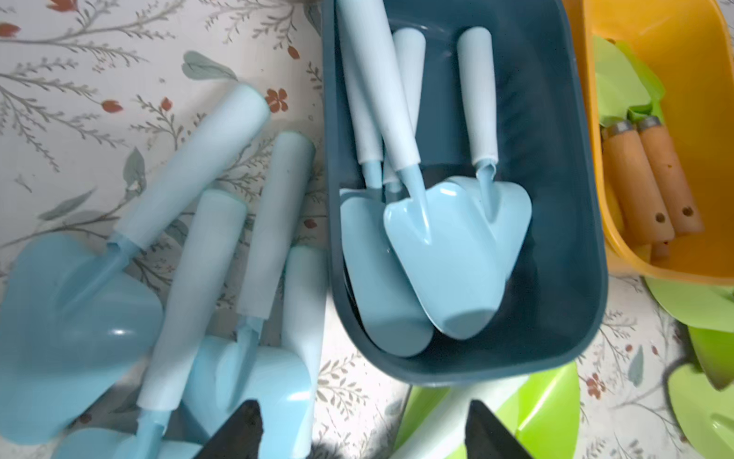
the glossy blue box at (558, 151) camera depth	215 mm
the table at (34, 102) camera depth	167 mm
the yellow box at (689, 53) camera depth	290 mm
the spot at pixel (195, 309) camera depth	156 mm
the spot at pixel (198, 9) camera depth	204 mm
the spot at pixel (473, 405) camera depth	91 mm
